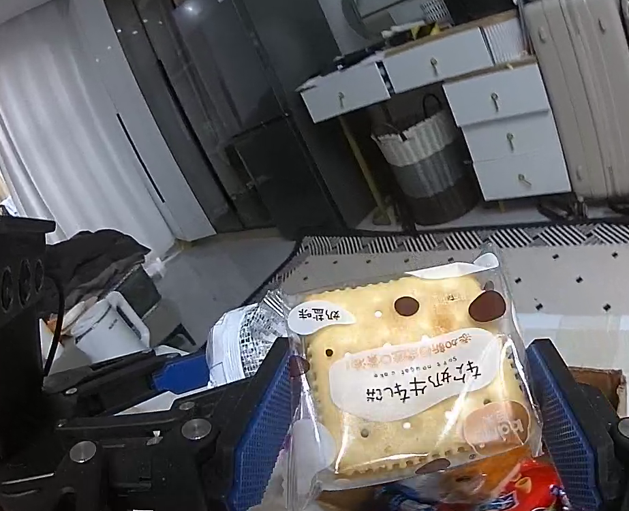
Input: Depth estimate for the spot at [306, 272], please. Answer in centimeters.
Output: 212.7 centimeters
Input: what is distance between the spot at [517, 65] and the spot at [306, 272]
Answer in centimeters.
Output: 138.3 centimeters
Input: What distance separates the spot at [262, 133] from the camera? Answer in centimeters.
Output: 216.1 centimeters
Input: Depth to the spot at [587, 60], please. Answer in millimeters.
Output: 1009 millimeters
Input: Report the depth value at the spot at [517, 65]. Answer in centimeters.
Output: 118.1 centimeters
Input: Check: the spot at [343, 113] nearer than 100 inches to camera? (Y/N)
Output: Y
